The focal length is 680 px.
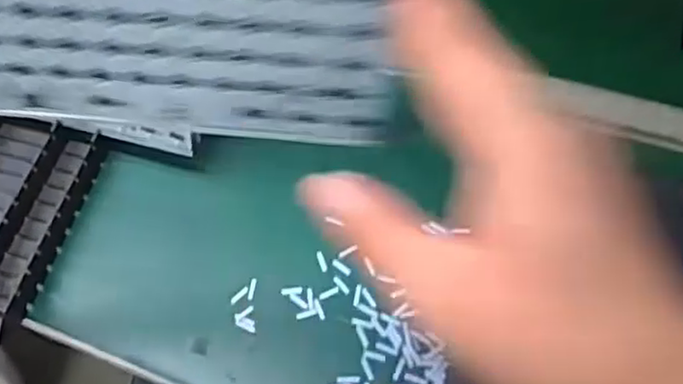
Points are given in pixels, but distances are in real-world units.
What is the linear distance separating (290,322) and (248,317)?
2.9 centimetres

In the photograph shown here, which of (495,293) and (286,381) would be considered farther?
(286,381)

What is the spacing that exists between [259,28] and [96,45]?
73mm

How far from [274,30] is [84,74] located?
0.307 ft

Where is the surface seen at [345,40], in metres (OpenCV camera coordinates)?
(0.001, -0.061, 0.272)

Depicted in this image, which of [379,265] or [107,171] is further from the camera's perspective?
[107,171]

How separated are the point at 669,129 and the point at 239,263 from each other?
351mm

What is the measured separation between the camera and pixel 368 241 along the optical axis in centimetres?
22.5

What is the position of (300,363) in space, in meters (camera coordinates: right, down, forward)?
(-0.030, 0.111, 0.464)

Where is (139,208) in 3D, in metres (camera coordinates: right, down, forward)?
(-0.156, 0.013, 0.508)

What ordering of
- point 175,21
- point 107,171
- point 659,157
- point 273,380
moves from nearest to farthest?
1. point 175,21
2. point 273,380
3. point 107,171
4. point 659,157

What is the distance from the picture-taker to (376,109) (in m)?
0.307

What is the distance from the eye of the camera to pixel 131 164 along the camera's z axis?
0.518 metres

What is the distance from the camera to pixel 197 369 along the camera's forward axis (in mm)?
458

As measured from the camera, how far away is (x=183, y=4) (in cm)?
25.4

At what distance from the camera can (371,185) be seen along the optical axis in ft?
0.751

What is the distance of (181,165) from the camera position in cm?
51.9

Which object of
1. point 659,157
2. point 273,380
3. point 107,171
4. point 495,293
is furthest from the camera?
point 659,157

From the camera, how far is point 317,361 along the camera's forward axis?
0.465 meters

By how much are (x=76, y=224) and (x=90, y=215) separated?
0.012 metres

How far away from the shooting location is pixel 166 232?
0.504 meters

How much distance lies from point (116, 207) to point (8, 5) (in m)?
0.270

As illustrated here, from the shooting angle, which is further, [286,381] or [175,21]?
[286,381]
